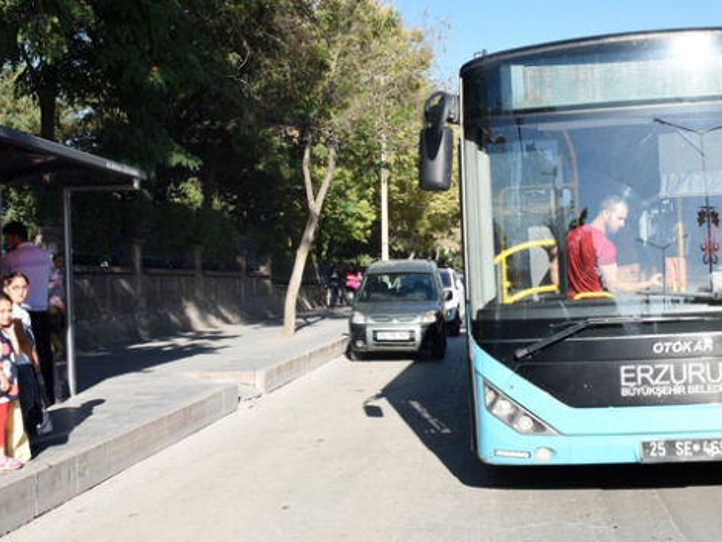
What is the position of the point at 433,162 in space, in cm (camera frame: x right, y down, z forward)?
(48, -73, 653)

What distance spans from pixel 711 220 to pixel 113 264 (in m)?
17.6

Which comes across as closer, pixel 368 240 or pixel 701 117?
pixel 701 117

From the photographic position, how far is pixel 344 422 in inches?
425

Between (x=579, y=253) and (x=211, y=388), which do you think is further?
(x=211, y=388)

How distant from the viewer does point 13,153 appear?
951 centimetres

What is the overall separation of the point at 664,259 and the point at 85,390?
8068 millimetres

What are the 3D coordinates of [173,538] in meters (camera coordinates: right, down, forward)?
(-1.16, 1.65, 6.13)

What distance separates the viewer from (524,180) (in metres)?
6.46

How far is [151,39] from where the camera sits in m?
14.8

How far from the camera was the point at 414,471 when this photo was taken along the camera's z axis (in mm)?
7832

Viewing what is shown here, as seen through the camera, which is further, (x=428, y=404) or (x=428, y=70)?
(x=428, y=70)

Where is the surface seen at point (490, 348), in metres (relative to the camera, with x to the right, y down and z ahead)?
(0.84, 0.50, 6.30)

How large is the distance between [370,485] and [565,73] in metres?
3.35

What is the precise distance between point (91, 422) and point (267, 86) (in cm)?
1340

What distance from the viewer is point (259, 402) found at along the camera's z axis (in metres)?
12.9

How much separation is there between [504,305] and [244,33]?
1570cm

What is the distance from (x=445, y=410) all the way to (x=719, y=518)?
5497mm

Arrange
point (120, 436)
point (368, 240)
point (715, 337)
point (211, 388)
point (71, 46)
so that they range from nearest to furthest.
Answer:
1. point (715, 337)
2. point (120, 436)
3. point (211, 388)
4. point (71, 46)
5. point (368, 240)

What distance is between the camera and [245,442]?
9.77 metres

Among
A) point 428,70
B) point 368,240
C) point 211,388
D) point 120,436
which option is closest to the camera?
point 120,436

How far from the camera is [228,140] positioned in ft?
101

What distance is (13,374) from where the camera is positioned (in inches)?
281
